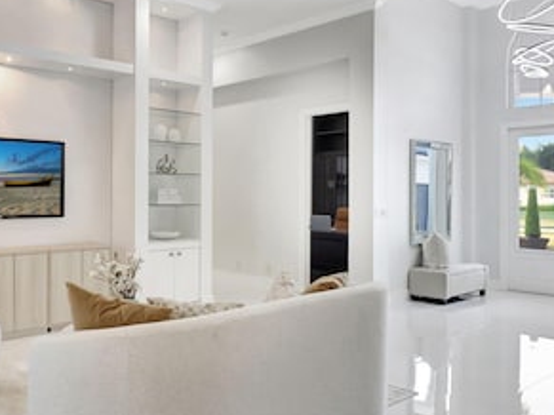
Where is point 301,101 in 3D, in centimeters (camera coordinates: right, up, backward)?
(29, 143, -781)

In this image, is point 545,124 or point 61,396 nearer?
point 61,396

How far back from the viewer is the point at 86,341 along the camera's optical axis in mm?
2201

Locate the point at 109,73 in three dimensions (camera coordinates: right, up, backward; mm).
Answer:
(-1748, 1394, -5670)

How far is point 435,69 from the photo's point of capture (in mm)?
8132

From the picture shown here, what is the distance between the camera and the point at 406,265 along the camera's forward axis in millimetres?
7548

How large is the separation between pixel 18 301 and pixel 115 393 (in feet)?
10.3

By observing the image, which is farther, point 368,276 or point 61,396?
point 368,276

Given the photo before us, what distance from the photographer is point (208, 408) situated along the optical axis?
2.32 m

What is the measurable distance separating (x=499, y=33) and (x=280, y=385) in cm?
751

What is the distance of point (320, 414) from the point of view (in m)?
2.88

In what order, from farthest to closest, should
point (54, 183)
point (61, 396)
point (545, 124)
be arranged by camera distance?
point (545, 124) > point (54, 183) > point (61, 396)

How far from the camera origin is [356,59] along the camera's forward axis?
6.97m

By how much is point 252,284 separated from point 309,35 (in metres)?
3.51

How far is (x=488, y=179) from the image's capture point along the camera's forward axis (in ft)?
28.6

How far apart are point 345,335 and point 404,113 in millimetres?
5045

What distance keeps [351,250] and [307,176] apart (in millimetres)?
1269

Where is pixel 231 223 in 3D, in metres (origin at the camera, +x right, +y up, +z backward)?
(-0.73, -0.24, -8.63)

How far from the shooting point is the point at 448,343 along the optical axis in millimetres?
5445

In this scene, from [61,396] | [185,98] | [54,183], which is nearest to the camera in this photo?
[61,396]

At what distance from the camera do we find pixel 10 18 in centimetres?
508

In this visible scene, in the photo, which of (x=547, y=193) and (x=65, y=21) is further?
(x=547, y=193)

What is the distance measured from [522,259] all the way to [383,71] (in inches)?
138
